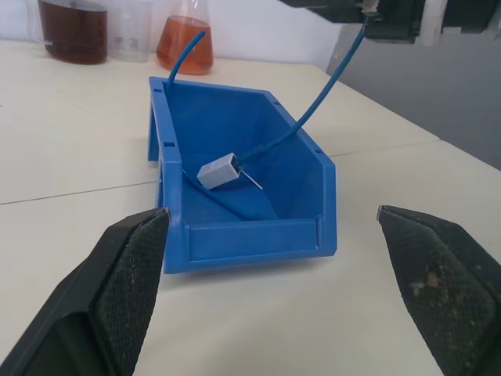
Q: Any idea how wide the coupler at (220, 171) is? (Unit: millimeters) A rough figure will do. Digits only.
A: 23
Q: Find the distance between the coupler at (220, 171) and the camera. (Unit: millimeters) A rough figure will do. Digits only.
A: 285
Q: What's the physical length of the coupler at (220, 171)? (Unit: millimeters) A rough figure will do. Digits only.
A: 39
